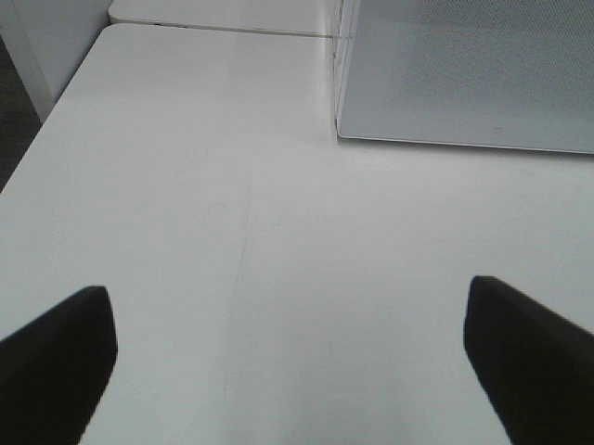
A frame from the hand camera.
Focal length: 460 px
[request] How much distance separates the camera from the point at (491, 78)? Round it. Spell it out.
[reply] Eighteen inches.
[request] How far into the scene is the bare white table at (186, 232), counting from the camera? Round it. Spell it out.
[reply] Eighteen inches.
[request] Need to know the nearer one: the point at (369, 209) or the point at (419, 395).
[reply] The point at (419, 395).
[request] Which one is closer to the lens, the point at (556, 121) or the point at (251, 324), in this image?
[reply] The point at (251, 324).
